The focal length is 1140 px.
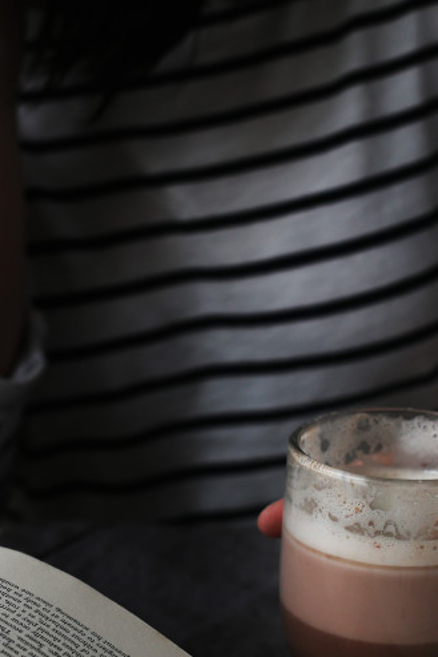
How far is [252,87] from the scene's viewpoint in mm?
1045

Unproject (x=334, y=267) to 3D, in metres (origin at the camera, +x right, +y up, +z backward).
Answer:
(0.10, 0.06, -1.04)

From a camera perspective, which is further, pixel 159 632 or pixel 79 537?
pixel 79 537

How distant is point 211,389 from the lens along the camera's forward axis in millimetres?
1068

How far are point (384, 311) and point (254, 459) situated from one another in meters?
0.18

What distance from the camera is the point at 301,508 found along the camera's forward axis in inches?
23.3

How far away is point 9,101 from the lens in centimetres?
93

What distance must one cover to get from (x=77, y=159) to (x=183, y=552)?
43 centimetres

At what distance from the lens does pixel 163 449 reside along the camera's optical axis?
1.09 metres

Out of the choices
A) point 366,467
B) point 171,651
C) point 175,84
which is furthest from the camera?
point 175,84

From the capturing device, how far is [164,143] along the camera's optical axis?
3.42 ft

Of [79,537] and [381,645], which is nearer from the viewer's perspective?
[381,645]

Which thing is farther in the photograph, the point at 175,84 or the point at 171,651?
the point at 175,84

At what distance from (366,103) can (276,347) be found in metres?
0.24

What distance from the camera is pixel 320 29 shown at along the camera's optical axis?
1.05 metres

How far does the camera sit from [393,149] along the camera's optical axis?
1.05 metres

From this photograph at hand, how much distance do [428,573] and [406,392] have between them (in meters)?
0.53

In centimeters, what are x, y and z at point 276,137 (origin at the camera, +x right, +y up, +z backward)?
(5, 17, -104)

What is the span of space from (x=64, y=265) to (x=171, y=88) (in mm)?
190

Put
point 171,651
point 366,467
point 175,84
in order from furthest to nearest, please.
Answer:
point 175,84 → point 366,467 → point 171,651

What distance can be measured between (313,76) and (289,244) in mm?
155

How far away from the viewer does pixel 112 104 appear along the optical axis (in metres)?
1.05

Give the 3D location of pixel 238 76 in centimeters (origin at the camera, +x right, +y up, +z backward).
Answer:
(2, 23, -105)
